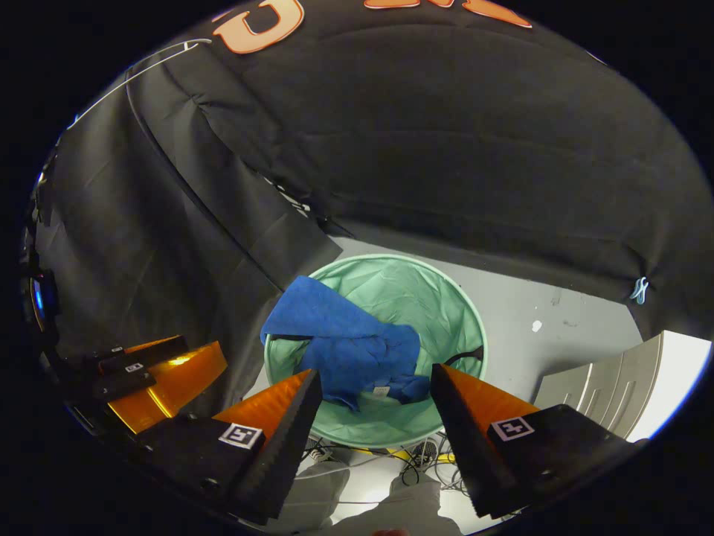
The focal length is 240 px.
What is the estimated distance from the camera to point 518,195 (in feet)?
1.707

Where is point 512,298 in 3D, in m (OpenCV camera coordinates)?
(0.601, 0.129, 0.774)

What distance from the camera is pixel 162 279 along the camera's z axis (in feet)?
2.176

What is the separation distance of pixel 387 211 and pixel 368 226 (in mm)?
168

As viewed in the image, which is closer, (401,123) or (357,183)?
(401,123)

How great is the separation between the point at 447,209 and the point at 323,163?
45.6 centimetres

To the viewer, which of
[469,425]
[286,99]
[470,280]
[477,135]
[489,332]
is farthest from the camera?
[470,280]

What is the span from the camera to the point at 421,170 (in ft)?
2.034

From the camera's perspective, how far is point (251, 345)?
994 millimetres

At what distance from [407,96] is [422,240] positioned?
62.9 cm

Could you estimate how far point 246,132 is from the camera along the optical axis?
688 millimetres

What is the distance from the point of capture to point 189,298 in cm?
75.9

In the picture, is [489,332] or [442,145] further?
[489,332]

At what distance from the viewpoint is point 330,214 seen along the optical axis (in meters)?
1.043

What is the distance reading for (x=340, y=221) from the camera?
106.3 centimetres

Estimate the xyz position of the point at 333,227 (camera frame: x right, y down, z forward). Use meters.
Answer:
(-0.115, -0.225, 1.146)

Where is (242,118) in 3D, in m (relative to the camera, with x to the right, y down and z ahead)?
(-0.421, -0.610, 0.625)

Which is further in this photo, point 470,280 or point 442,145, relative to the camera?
point 470,280

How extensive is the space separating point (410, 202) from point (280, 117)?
21.85 inches

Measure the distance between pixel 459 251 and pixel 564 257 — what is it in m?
0.421

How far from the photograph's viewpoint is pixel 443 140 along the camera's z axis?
1.602ft

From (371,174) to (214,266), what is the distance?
2.292 feet

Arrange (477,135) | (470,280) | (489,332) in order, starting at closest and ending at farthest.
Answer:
(477,135), (489,332), (470,280)
